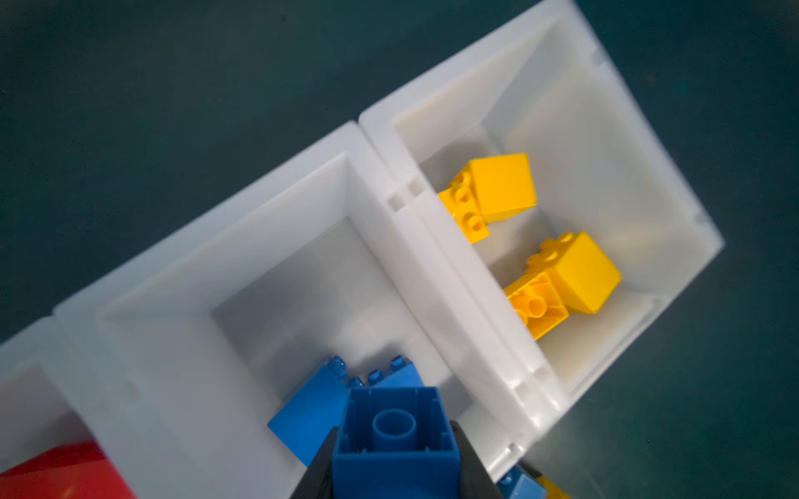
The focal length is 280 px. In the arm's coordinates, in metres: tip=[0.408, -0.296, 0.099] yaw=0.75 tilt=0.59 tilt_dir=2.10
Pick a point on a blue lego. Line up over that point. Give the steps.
Blue lego: pixel (420, 468)
Going straight down, the gripper lands at: (391, 431)
Offset right in the picture ≈ 0.004 m
Offset up in the picture ≈ 0.001 m
Picture right, in the arm's axes = (cos(yaw), sin(yaw)) = (cos(0.75), sin(0.75)) = (0.732, 0.682)
Picture up, in the arm's axes = (-sin(yaw), cos(yaw)) = (-0.682, 0.732)
Move = offset right × picture right + offset up × picture up = 0.004 × (0.732, 0.682) + 0.001 × (-0.682, 0.732) = (0.002, 0.003) m
Goal = tip + move = (0.408, -0.296) + (0.002, 0.003) = (0.410, -0.293) m
Length of the move = √(0.002² + 0.003²) = 0.004 m
Lined up before moving (within 0.02 m)? 0.004 < 0.02, so yes
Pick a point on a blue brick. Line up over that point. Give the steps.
Blue brick: pixel (400, 376)
Going straight down, the gripper lands at: (391, 431)
Offset right in the picture ≈ 0.016 m
Offset up in the picture ≈ -0.001 m
Picture right, in the arm's axes = (cos(yaw), sin(yaw)) = (cos(0.75), sin(0.75)) = (0.732, 0.682)
Picture up, in the arm's axes = (-sin(yaw), cos(yaw)) = (-0.682, 0.732)
Move = offset right × picture right + offset up × picture up = 0.016 × (0.732, 0.682) + (-0.001) × (-0.682, 0.732) = (0.012, 0.010) m
Goal = tip + move = (0.408, -0.296) + (0.012, 0.010) = (0.420, -0.286) m
Length of the move = √(0.012² + 0.010²) = 0.016 m
Lined up before moving (within 0.02 m)? 0.016 < 0.02, so yes
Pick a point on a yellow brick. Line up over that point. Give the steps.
Yellow brick: pixel (584, 274)
Going straight down, the gripper lands at: (391, 431)
Offset right in the picture ≈ 0.127 m
Offset up in the picture ≈ 0.055 m
Picture right, in the arm's axes = (cos(yaw), sin(yaw)) = (cos(0.75), sin(0.75)) = (0.732, 0.682)
Picture up, in the arm's axes = (-sin(yaw), cos(yaw)) = (-0.682, 0.732)
Move = offset right × picture right + offset up × picture up = 0.127 × (0.732, 0.682) + 0.055 × (-0.682, 0.732) = (0.055, 0.127) m
Goal = tip + move = (0.408, -0.296) + (0.055, 0.127) = (0.463, -0.169) m
Length of the move = √(0.055² + 0.127²) = 0.138 m
Lined up before moving (within 0.02 m)? 0.138 ≥ 0.02, so no
